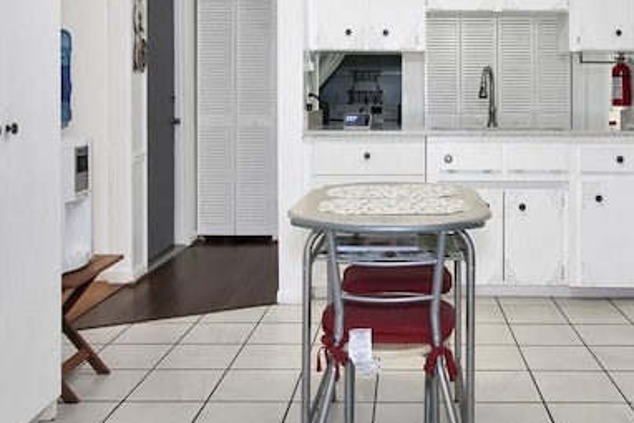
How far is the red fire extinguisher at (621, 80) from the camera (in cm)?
494.1
